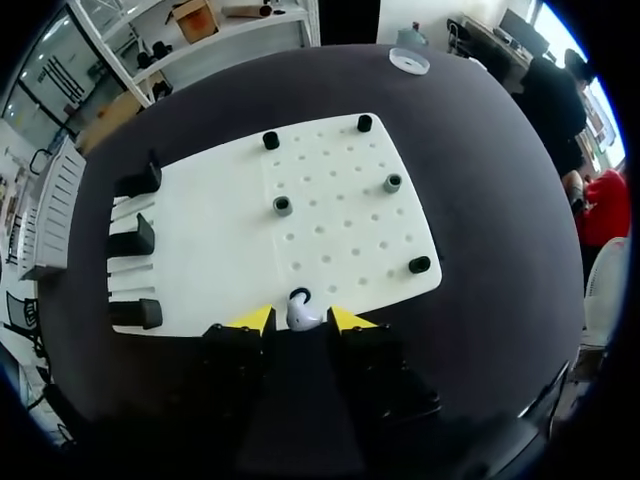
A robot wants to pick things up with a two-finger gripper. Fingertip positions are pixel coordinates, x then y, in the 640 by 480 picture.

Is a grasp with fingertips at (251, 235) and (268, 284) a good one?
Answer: No

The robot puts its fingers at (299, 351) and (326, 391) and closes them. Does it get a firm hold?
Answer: No

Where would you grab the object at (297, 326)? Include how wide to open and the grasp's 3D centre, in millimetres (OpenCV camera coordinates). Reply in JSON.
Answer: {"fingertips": [[272, 310], [334, 299]], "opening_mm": 38, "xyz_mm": [-3, 43, 122]}

